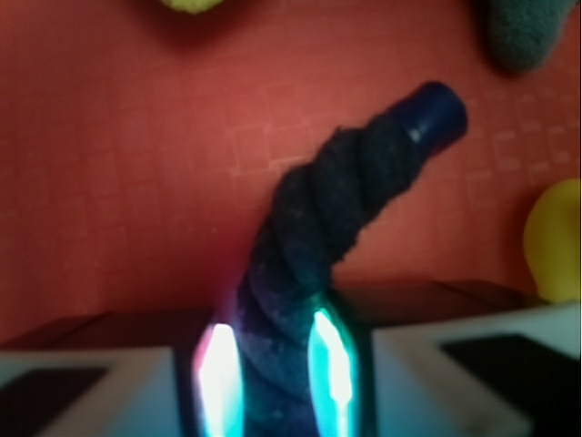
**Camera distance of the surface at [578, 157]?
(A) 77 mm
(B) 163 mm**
A

